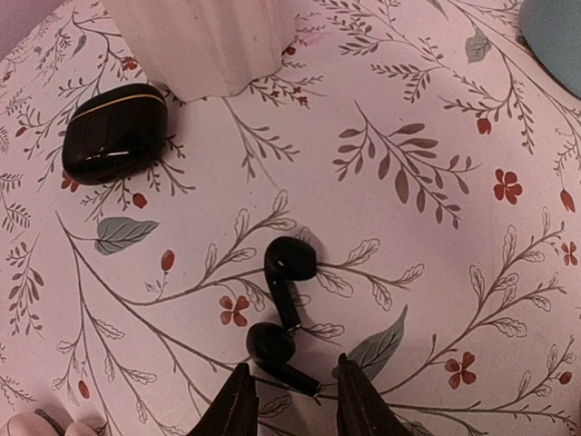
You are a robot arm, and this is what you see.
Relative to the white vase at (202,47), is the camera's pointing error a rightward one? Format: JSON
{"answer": "yes"}
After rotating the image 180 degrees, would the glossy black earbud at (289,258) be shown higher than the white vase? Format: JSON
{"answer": "yes"}
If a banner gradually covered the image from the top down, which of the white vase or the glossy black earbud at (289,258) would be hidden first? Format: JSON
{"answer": "the white vase"}
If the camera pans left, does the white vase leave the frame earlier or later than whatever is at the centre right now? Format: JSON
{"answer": "later"}
